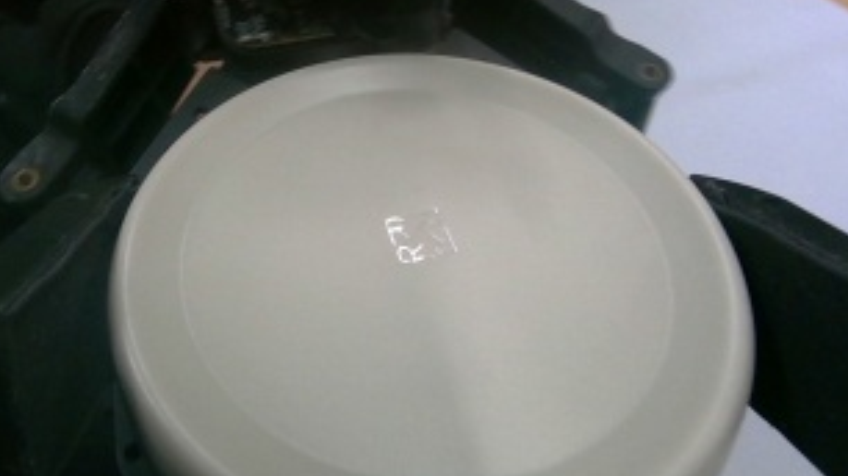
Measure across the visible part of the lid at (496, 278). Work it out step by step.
Physical size ~ 7.5 cm
Opposite edges: (115, 278), (738, 278)
Size in the image = 738 - 115 = 623 px
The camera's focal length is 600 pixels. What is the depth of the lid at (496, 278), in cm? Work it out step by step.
Depth = focal length * physical size / size in the image = 600 * 7.5 / 623 = 7.2 cm
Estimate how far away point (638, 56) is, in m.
0.13
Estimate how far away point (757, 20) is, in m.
0.46
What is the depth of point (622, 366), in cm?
6.7
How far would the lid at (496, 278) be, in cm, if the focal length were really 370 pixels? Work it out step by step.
Depth = focal length * physical size / size in the image = 370 * 7.5 / 623 = 4.5 cm
